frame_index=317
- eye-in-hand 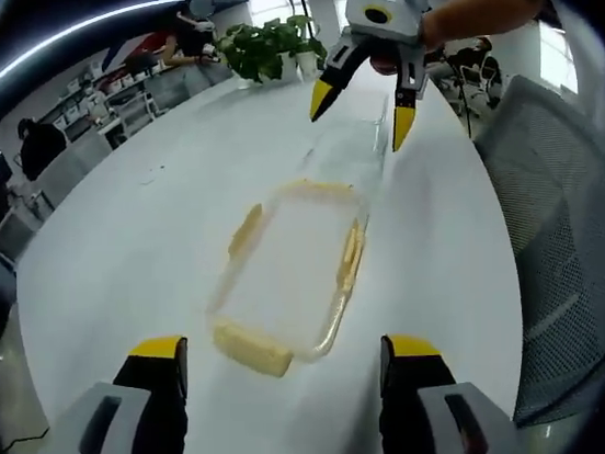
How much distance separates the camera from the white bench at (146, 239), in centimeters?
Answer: From where the picture was taken, the white bench at (146, 239) is about 27 cm away.
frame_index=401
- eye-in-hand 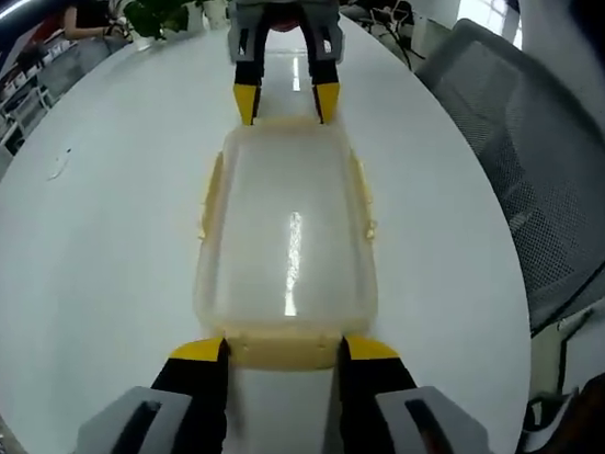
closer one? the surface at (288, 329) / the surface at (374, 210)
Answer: Comparing the surface at (288, 329) with the surface at (374, 210), the nearer to the camera is the surface at (288, 329).
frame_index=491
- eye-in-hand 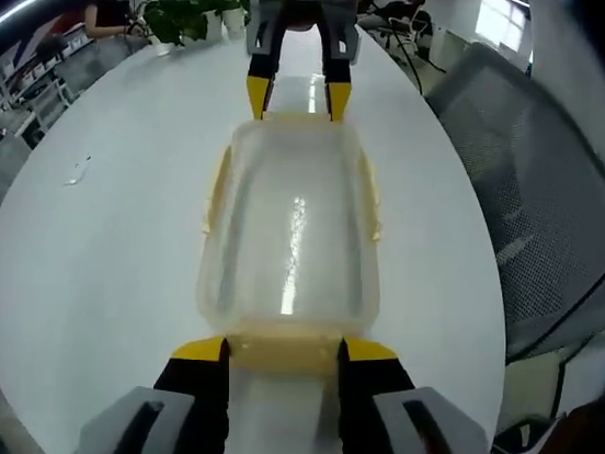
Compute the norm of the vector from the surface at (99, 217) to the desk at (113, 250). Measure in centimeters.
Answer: The real-world distance between the surface at (99, 217) and the desk at (113, 250) is approximately 7 cm.
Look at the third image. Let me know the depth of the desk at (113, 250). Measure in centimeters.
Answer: Looking through the camera, the desk at (113, 250) is about 19 cm away.
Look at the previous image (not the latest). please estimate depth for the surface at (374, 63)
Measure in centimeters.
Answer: The surface at (374, 63) lies at roughly 33 cm from the camera.
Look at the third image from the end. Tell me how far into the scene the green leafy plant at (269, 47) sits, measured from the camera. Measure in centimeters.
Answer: The range from the camera to the green leafy plant at (269, 47) is 59 cm.
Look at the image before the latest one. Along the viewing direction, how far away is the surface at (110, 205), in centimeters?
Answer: The distance from the camera to the surface at (110, 205) is 17 cm.
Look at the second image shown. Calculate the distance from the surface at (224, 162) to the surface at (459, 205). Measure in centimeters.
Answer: In the real scene, the surface at (224, 162) and the surface at (459, 205) are separated by 21 cm, point to point.
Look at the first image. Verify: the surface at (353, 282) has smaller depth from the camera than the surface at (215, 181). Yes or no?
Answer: yes
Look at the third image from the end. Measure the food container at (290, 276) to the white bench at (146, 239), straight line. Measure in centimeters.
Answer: The white bench at (146, 239) lies at a distance from the food container at (290, 276) of about 22 cm.
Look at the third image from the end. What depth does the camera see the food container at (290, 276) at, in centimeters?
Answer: The food container at (290, 276) lies at roughly 20 cm from the camera.
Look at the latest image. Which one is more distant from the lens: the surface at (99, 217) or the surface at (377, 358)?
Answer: Of the surface at (99, 217) and the surface at (377, 358), the camera is farther from the surface at (99, 217).
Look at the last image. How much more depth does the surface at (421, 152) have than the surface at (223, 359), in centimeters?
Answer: Subtracting the depth of the surface at (223, 359) from that of the surface at (421, 152) gives 17 cm.
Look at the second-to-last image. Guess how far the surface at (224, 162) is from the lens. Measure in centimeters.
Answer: The distance between the lens and the surface at (224, 162) is 18 cm.
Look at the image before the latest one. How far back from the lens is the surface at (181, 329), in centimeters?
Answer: As far as I can tell, the surface at (181, 329) is 12 cm from the camera.
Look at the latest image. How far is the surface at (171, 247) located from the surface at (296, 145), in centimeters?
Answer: The distance separating the surface at (171, 247) and the surface at (296, 145) is roughly 15 cm.
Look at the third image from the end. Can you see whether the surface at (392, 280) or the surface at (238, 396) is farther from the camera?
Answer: Between the surface at (392, 280) and the surface at (238, 396), the greater distance from the camera belongs to the surface at (392, 280).
